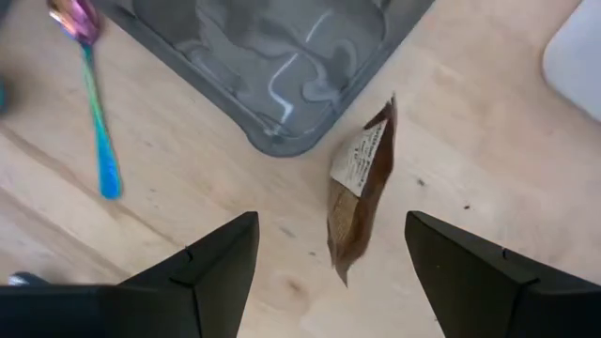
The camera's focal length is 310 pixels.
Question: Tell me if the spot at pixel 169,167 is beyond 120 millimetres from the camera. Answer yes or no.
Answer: Yes

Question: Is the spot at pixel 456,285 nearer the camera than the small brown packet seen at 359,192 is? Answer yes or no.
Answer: Yes

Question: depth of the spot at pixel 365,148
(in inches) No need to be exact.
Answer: 6

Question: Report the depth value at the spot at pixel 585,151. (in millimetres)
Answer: 231

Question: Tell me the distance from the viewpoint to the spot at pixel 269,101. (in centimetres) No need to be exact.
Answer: 24

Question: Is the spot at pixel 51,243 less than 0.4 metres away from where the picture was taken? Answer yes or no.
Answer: Yes

